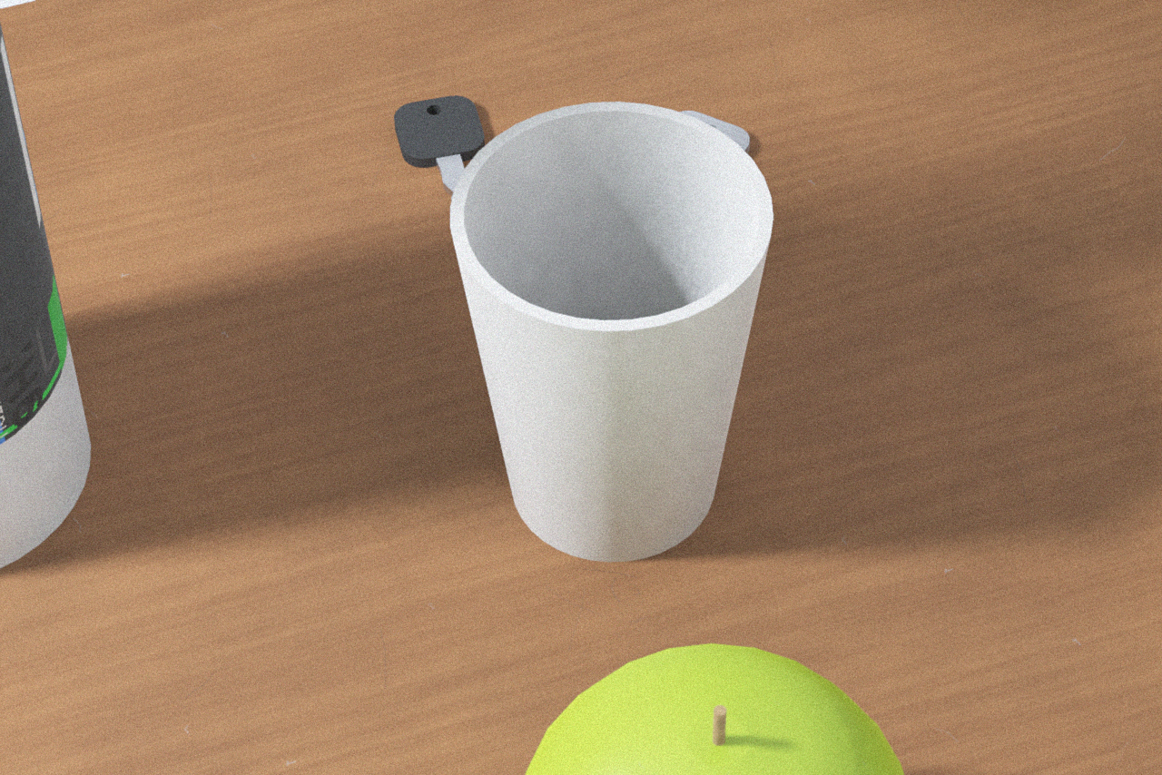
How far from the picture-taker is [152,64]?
0.805 meters

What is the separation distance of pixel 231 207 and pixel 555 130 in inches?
5.60

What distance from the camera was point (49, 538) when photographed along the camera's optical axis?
0.693 meters

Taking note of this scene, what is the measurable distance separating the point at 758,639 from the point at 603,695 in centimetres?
9.9

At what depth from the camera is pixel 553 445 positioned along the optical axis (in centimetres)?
65.1

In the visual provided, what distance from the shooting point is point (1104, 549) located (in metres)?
0.687

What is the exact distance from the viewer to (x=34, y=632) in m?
0.675

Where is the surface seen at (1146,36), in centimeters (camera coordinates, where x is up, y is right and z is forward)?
(9.8, 15.8, 80.7)

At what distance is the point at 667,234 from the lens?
67.4 cm

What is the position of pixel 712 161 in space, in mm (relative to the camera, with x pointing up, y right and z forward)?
(51, 30, 652)

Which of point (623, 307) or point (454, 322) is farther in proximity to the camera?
point (454, 322)

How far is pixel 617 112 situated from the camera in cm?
65.5

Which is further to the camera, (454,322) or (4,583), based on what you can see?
(454,322)

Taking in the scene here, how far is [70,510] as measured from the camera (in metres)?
0.699

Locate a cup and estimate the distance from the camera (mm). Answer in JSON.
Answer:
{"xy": [612, 250], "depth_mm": 682}

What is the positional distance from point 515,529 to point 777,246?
0.115 meters

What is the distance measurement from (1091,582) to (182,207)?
25.9cm

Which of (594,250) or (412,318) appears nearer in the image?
(594,250)
